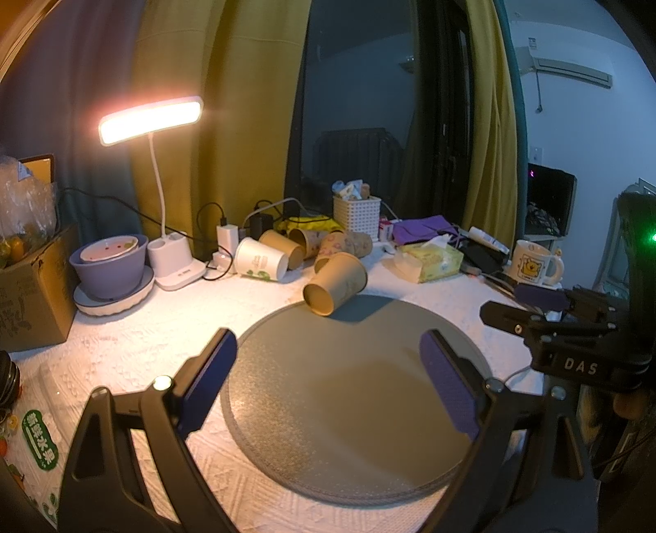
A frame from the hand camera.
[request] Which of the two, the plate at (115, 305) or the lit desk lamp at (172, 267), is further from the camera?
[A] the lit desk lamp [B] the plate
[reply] A
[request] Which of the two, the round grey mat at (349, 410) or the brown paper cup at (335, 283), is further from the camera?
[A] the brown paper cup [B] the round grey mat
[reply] A
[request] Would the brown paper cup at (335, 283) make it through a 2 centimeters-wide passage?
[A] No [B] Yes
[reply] A
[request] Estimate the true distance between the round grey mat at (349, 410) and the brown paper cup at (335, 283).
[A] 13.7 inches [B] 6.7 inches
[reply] B
